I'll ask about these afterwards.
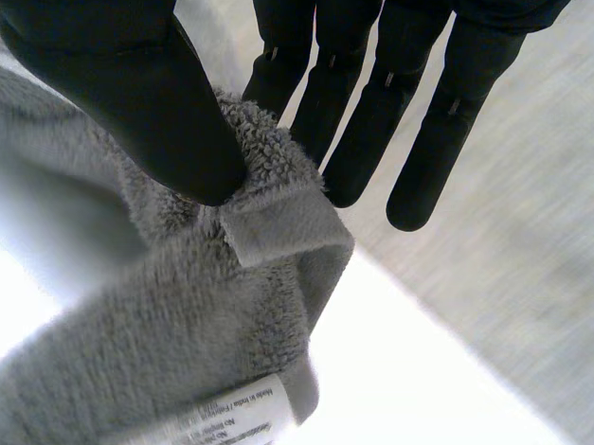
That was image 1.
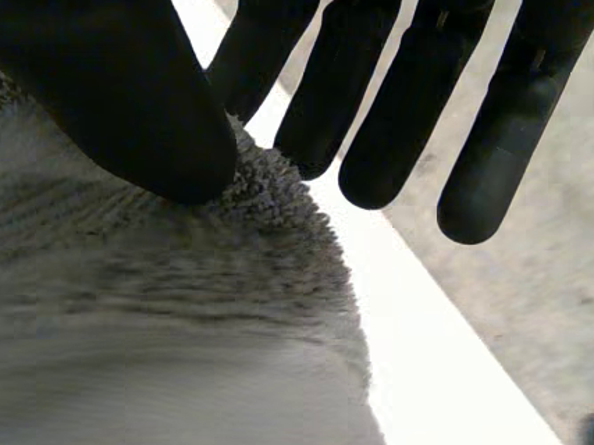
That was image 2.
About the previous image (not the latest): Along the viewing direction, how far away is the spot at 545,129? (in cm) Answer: Close to 43.0 cm.
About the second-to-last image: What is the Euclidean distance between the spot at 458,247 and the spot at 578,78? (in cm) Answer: Straight line: 22.9 cm.
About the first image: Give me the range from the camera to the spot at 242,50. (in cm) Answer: About 60.0 cm from the camera.
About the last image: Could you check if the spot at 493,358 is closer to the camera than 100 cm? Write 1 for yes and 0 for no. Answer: 1
